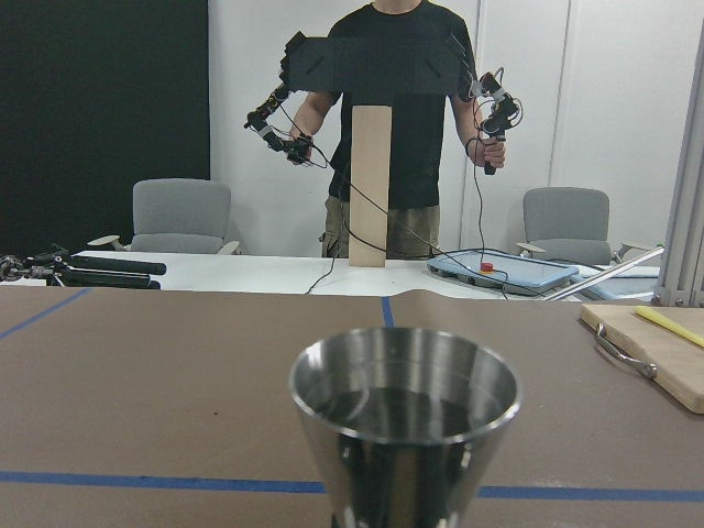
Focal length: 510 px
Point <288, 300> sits 0.68 m from the camera.
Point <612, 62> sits 2.43 m from the camera.
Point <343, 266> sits 1.30 m from the camera.
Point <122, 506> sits 0.29 m from the camera.
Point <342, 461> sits 0.20 m from the camera.
